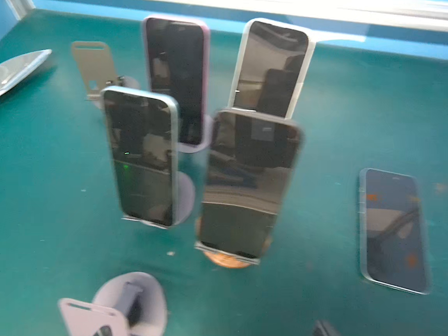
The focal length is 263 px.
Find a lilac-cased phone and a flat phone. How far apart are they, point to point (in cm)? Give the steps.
Lilac-cased phone: pixel (176, 79), depth ~ 31.0 cm
Flat phone: pixel (395, 233), depth ~ 32.5 cm
Offset in the image plane ~ 32.0 cm
Depth offset = 32.5 - 31.0 = 1.5 cm
Total distance = sqrt(offset in the image plane**2 + depth offset**2) = sqrt(32.0**2 + 1.5**2) = 32.0 cm
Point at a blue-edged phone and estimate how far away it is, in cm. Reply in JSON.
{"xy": [141, 155], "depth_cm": 25.9}
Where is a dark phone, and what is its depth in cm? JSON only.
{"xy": [249, 184], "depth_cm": 22.9}
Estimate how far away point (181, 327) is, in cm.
28.7
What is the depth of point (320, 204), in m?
0.353
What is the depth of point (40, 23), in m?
0.590
